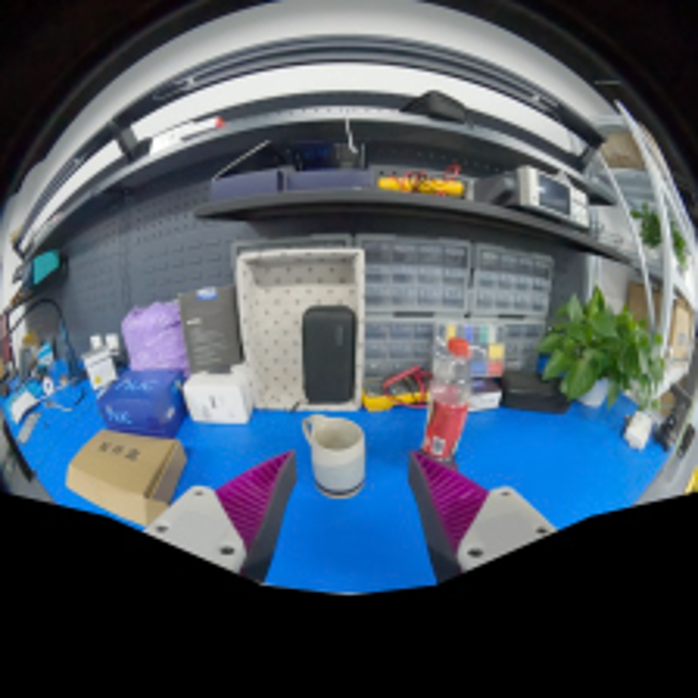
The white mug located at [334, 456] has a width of 0.07 m.
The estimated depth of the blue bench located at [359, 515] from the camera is 0.34 m.
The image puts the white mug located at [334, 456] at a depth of 0.34 m.
